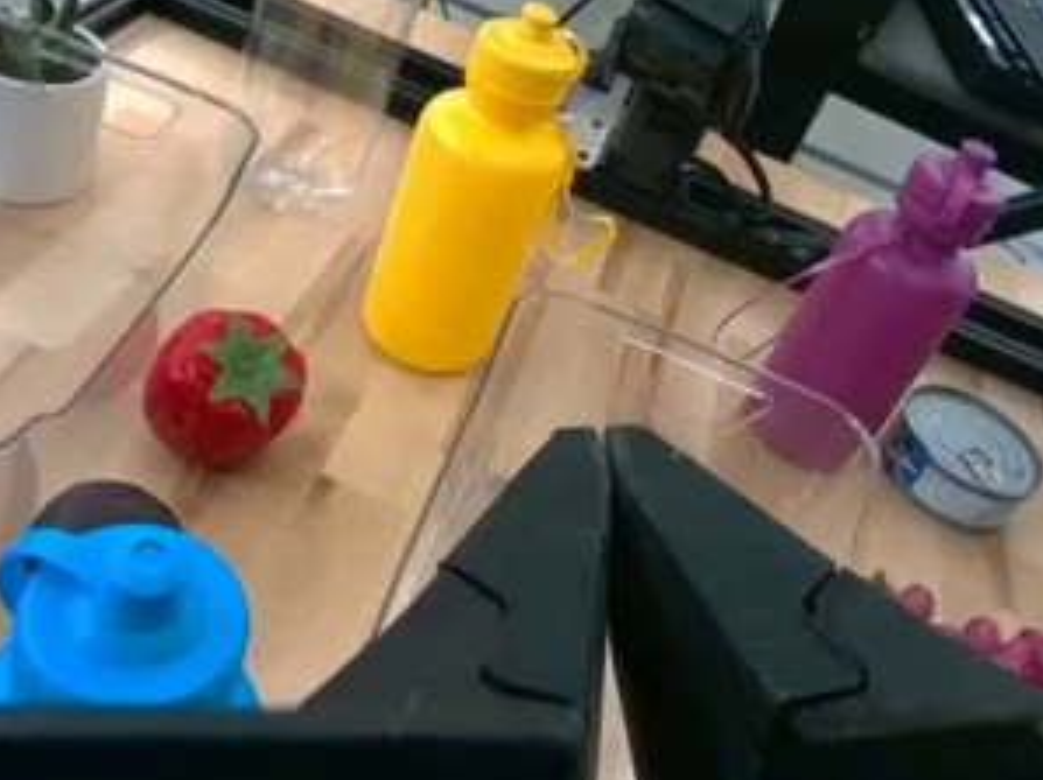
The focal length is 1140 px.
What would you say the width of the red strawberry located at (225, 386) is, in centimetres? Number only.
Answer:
6.6
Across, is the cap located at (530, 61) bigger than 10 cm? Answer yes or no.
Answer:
No.
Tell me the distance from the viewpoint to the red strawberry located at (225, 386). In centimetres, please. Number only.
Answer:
46.5
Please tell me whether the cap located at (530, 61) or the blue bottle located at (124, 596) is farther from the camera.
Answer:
cap
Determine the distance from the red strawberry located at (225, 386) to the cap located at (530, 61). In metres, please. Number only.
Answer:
0.192
